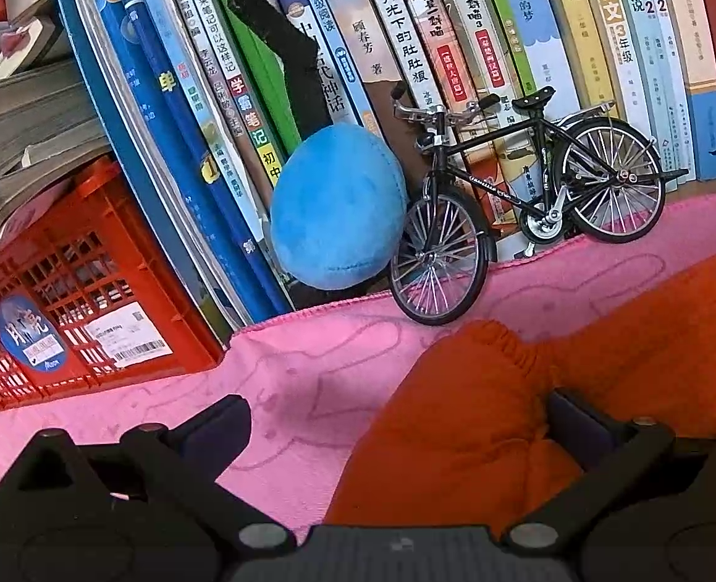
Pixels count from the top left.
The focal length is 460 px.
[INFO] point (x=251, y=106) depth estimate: 8.4 inches
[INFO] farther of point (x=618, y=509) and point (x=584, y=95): point (x=584, y=95)
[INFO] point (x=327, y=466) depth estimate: 6.7 inches
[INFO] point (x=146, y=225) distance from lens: 9.2 inches
